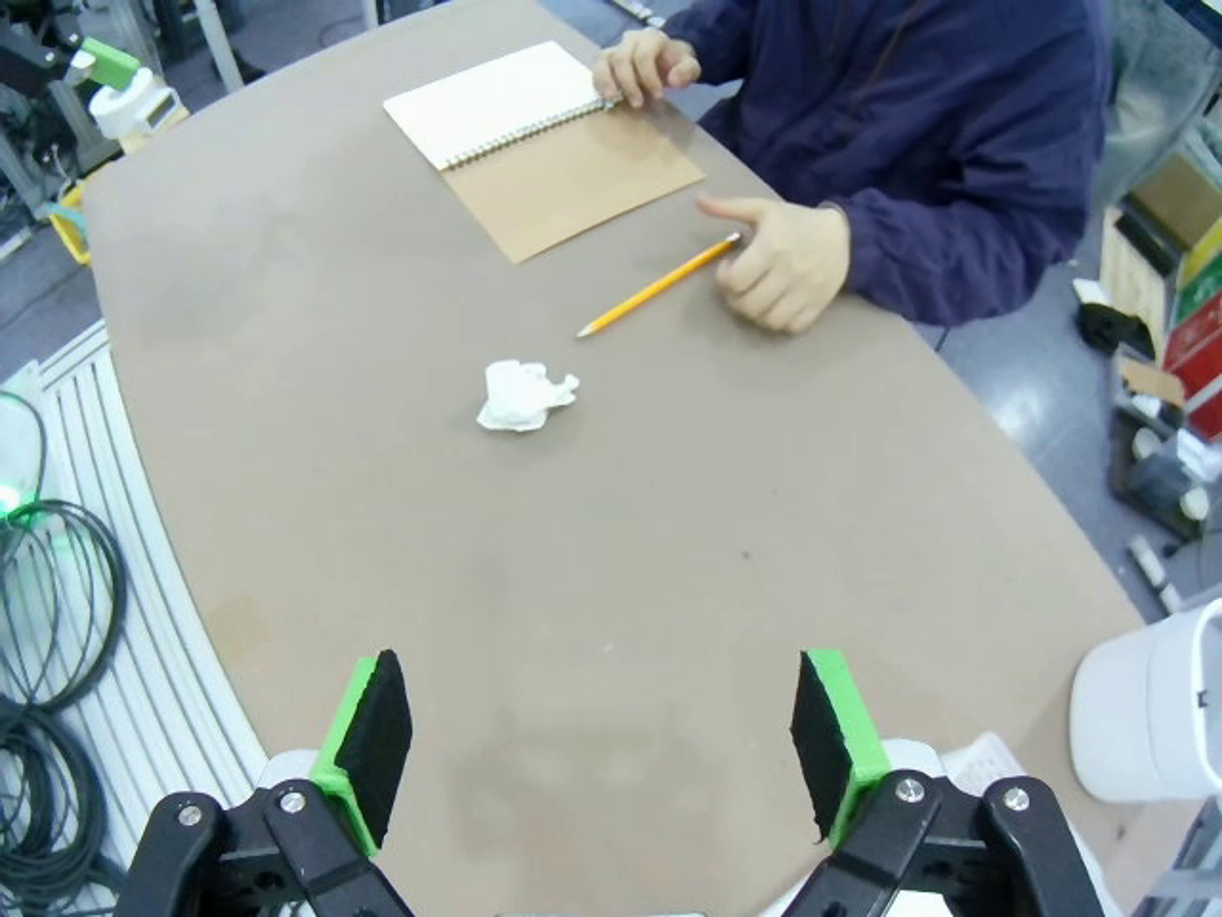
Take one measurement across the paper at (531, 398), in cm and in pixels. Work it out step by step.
Real size: about 6.0 cm
Endpoints: (487, 392), (570, 404)
Size in the image = sqrt((570 - 487)^2 + (404 - 392)^2) = 84 px
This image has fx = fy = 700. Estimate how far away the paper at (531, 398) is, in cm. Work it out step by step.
Distance = focal length * real size / size in the image = 700 * 6.0 / 84 = 50.0 cm
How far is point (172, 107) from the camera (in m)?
1.395
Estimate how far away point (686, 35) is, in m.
0.659
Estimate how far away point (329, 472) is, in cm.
47.2
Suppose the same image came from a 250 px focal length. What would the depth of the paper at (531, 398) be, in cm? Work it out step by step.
Distance = focal length * real size / size in the image = 250 * 6.0 / 84 = 17.9 cm
